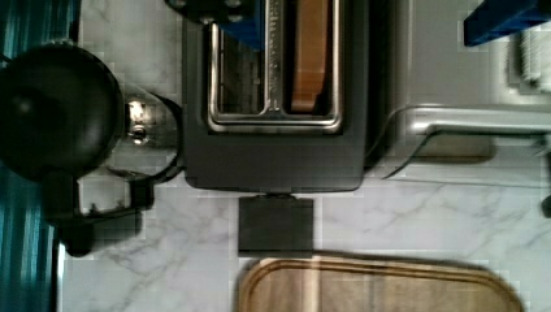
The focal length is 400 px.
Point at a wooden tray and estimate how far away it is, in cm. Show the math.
Location: (322, 284)
Opposite edges: (241, 284), (506, 284)
Apparent size = 506 - 241 = 265 px
Physical size ~ 28.4 cm
Depth = focal length * physical size / apparent size = 400 * 28.4 / 265 = 42.9 cm
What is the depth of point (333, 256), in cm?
44.1
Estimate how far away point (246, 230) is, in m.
0.311
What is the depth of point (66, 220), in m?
0.285
